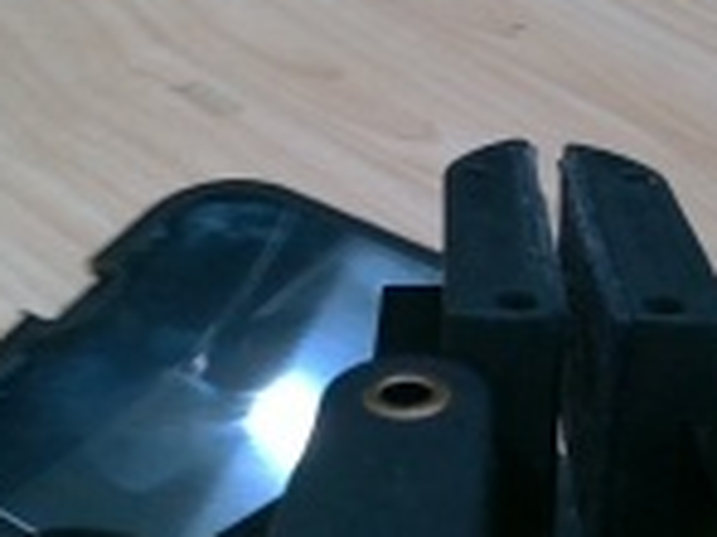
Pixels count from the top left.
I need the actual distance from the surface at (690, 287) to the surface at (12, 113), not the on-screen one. 27.8 centimeters
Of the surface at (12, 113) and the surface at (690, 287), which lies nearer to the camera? The surface at (690, 287)
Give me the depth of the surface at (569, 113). 33.0 centimeters
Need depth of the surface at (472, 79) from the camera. 34.1 centimeters
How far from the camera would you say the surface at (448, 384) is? 7.4 centimeters
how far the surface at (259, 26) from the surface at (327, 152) 7.0 centimeters
